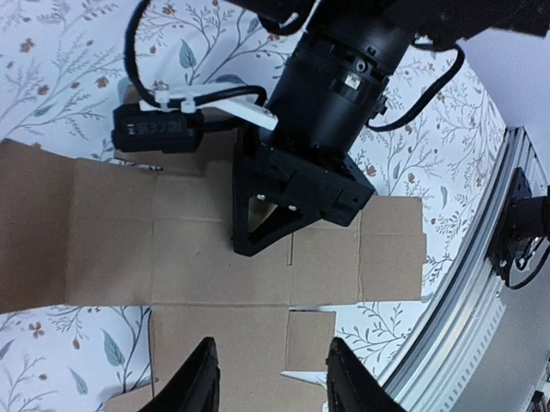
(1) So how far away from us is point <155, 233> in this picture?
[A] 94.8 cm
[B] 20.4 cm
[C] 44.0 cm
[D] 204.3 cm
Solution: B
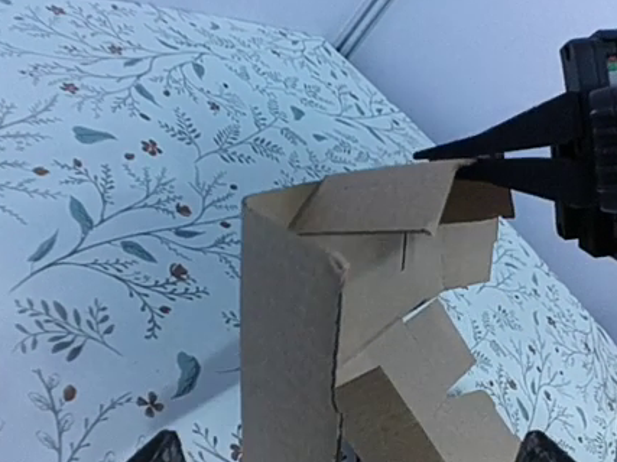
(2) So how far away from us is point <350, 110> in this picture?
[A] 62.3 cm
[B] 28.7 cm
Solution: A
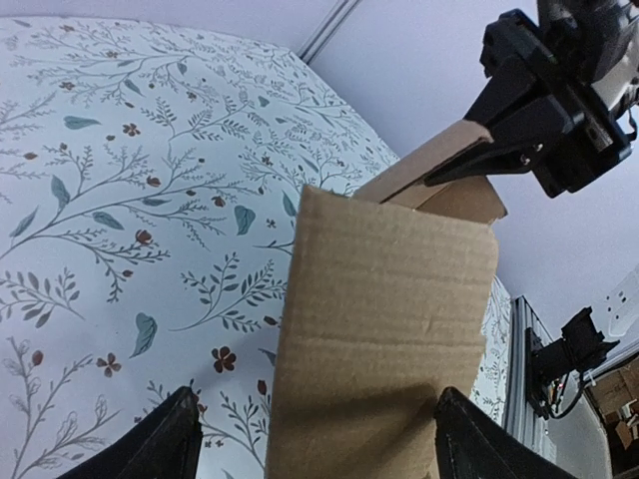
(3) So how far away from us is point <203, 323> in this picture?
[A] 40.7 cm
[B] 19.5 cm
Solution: B
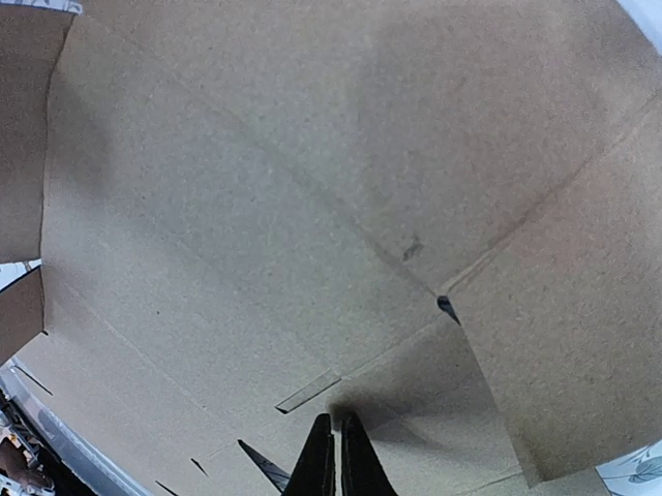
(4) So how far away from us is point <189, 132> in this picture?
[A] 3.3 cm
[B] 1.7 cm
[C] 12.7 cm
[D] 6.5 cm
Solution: D
